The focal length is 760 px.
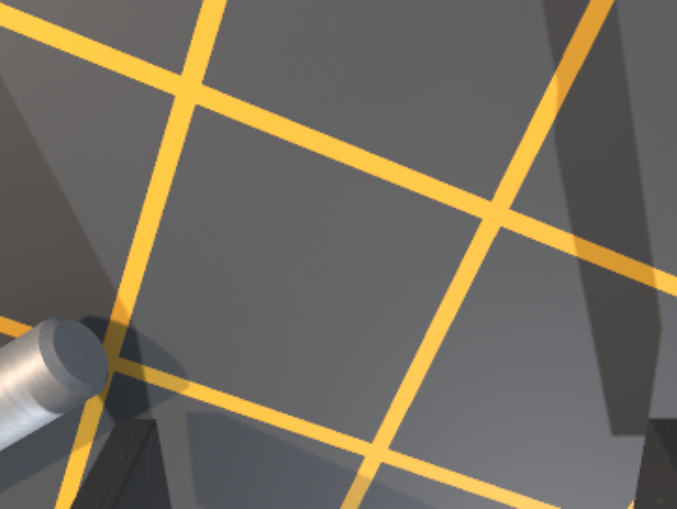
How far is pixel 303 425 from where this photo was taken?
0.401 feet

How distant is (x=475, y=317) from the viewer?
11.2 centimetres

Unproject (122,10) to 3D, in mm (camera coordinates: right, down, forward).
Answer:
(-27, -31, 99)

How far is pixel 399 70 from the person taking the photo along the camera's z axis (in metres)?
0.099

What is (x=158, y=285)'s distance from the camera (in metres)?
0.114

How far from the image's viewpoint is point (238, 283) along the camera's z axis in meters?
0.113

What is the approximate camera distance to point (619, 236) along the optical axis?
10.6cm

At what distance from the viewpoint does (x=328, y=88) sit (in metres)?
0.101

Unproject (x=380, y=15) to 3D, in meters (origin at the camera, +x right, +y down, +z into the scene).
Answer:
(0.005, -0.030, 0.097)

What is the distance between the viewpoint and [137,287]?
115 mm

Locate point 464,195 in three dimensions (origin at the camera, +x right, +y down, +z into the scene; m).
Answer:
(0.018, -0.008, 0.105)

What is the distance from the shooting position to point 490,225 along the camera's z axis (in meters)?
0.107
